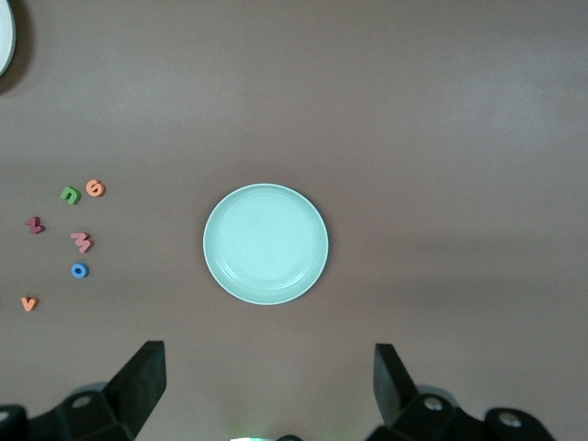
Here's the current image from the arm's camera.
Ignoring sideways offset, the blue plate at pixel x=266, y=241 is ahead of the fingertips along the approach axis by 41.9 cm.
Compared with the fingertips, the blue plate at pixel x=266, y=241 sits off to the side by 3.3 cm left.
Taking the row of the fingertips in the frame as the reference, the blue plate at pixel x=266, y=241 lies above it.
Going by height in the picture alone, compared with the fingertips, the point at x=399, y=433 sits lower.
